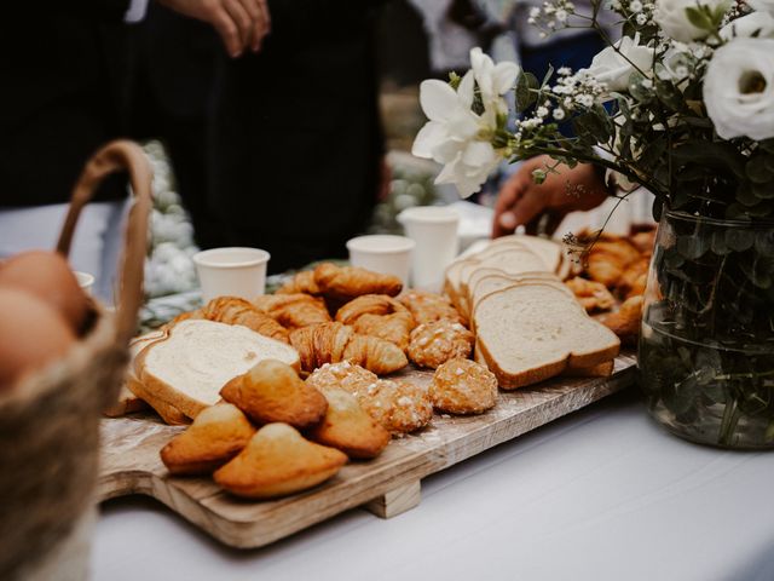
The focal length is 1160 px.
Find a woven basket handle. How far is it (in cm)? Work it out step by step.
Position in the image: (134, 225)
Edge pixels: (110, 143), (127, 341)
Span in pixels = √((127 − 110)² + (341 − 143)²) = 199 px
True span ≈ 9.7 cm
Depth = focal length × true span ÷ span in pixels = 1160 × 9.7 ÷ 199 = 56.5 cm
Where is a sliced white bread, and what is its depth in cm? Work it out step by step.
Position in the image: (203, 362)
Edge pixels: (138, 379), (290, 346)
Span in pixels = √((290 − 138)² + (379 − 346)²) = 156 px
True span ≈ 10.8 cm
Depth = focal length × true span ÷ span in pixels = 1160 × 10.8 ÷ 156 = 80.3 cm
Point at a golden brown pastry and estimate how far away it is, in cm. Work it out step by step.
Position in the image: (278, 464)
Edge pixels: (213, 476), (342, 453)
Span in pixels = √((342 − 213)² + (476 − 453)²) = 131 px
True span ≈ 7.5 cm
Depth = focal length × true span ÷ span in pixels = 1160 × 7.5 ÷ 131 = 66.4 cm
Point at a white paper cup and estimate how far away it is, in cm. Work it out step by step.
Position in the image: (431, 243)
Edge pixels: (431, 206), (431, 289)
Span in pixels = 289 − 206 = 83 px
True span ≈ 8.2 cm
Depth = focal length × true span ÷ span in pixels = 1160 × 8.2 ÷ 83 = 114.6 cm
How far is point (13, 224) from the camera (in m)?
1.162
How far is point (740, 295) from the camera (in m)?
0.750
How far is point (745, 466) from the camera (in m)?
0.765
